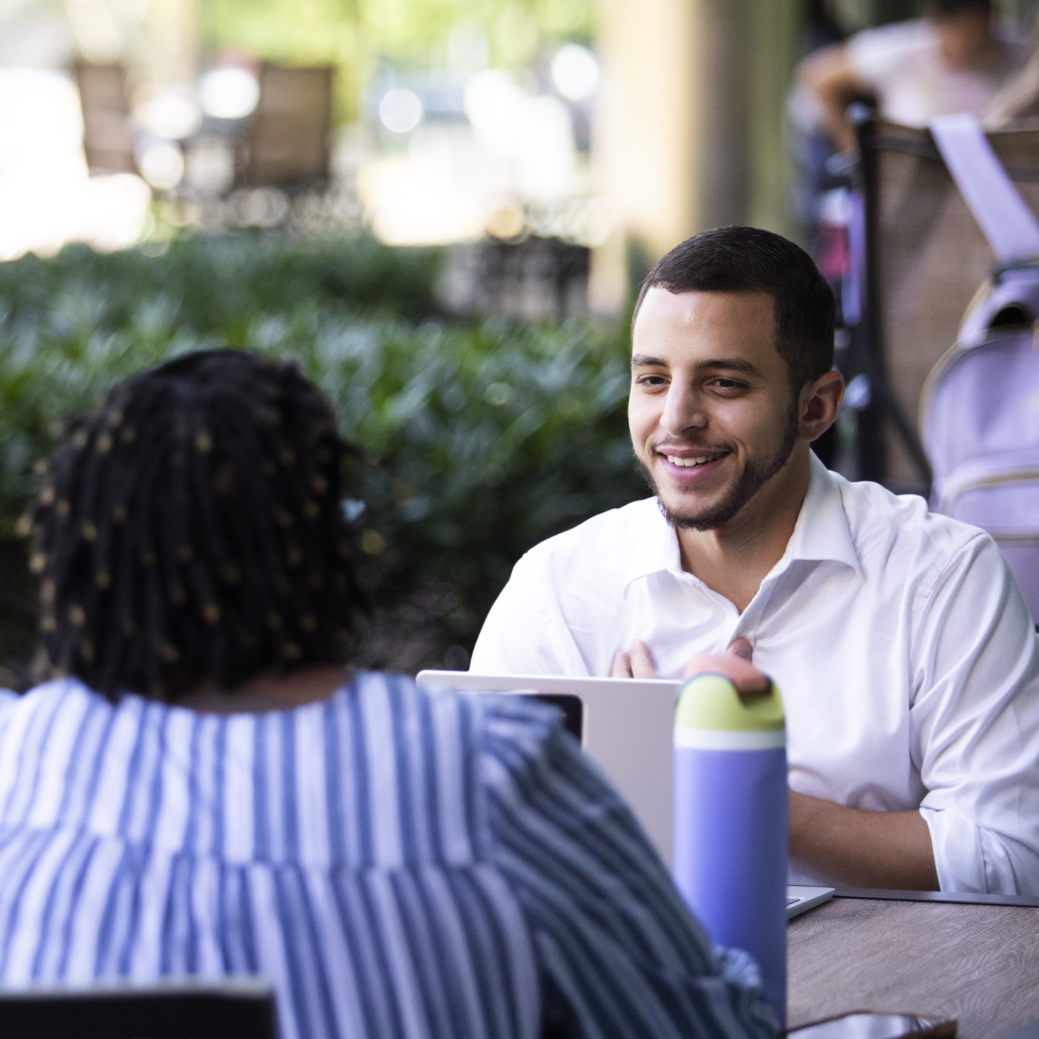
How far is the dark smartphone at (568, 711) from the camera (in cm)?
368.0
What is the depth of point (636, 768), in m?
3.725
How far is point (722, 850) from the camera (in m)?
3.560
